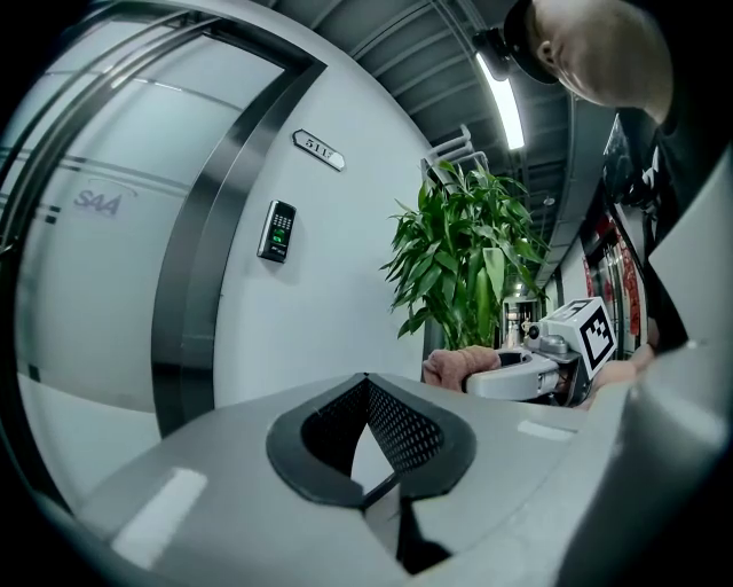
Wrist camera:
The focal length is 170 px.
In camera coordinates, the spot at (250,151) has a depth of 0.389 m.
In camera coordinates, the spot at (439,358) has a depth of 0.171 m.
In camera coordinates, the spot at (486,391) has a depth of 0.137 m.
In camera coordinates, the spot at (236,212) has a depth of 0.376 m.
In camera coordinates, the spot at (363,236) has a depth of 0.764 m.
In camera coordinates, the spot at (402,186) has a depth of 1.085 m.
